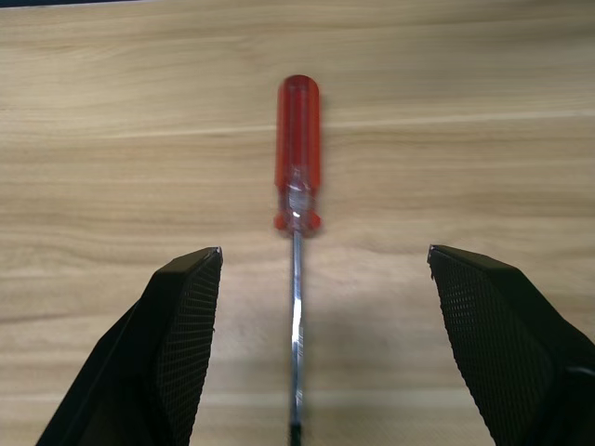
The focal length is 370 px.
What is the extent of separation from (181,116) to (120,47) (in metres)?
0.065

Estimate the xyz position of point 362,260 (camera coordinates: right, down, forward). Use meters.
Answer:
(0.031, 0.016, 0.175)

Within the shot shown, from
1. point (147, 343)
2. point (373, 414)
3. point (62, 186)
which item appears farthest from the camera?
point (62, 186)

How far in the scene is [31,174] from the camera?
199mm

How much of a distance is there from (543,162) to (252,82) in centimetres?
15.9

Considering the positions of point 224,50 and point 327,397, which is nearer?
point 327,397

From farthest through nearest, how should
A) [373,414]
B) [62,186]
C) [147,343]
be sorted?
1. [62,186]
2. [373,414]
3. [147,343]

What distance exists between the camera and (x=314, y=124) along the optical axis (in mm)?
189

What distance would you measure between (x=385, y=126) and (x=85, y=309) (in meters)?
0.176

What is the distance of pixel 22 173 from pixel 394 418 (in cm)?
22.6

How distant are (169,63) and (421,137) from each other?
0.150 m

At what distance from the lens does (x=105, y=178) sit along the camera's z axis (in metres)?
0.196

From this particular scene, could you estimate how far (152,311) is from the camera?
67mm

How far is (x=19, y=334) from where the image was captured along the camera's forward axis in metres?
0.173

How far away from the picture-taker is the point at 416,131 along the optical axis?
194 millimetres

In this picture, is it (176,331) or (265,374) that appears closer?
(176,331)

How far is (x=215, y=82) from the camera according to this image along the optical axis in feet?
0.681

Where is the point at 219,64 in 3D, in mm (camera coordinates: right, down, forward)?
(-45, -94, 211)

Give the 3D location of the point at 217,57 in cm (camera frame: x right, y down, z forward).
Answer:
(-4.7, -9.9, 21.2)

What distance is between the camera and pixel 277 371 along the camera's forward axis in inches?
6.39

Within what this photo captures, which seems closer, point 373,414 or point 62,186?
point 373,414

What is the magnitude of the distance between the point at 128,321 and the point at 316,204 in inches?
5.04

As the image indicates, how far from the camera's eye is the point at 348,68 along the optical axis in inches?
8.09
